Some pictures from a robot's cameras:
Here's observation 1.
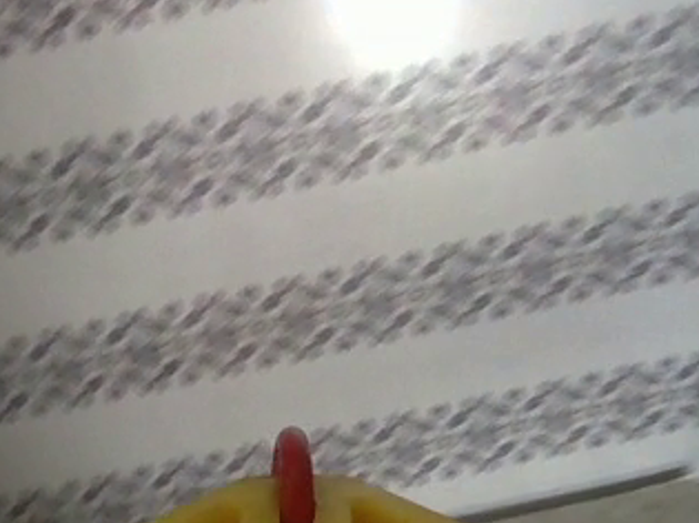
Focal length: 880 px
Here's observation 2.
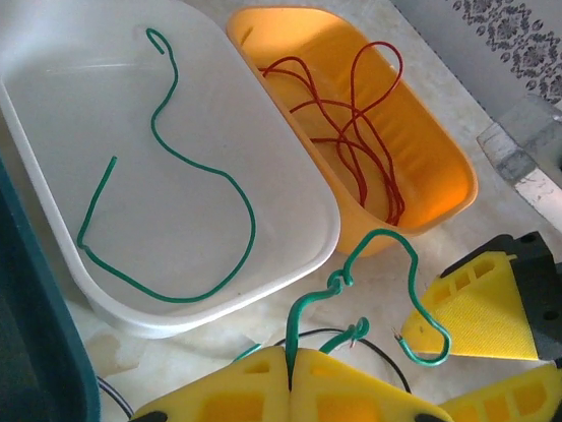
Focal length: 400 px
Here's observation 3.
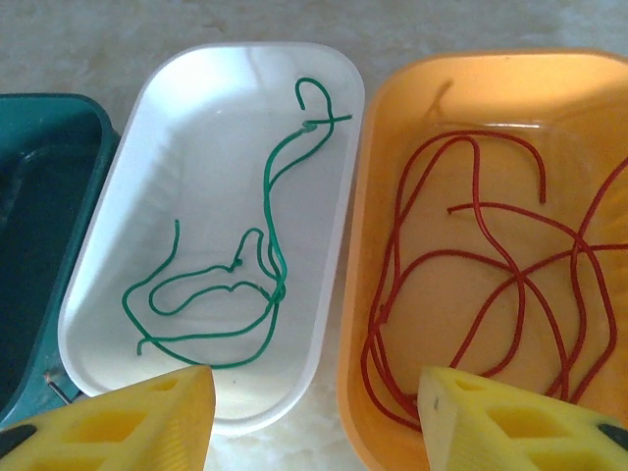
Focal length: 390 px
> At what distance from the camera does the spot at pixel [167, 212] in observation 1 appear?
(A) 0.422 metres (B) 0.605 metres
(B) 0.605 metres
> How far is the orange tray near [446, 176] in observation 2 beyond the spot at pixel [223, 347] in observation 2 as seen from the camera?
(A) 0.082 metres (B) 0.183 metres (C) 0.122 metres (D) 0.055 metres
(C) 0.122 metres
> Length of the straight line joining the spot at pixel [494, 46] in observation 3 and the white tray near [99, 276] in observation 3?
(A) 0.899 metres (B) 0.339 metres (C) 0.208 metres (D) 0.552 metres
(B) 0.339 metres
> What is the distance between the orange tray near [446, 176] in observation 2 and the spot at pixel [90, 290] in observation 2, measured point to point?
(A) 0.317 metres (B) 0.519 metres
(A) 0.317 metres
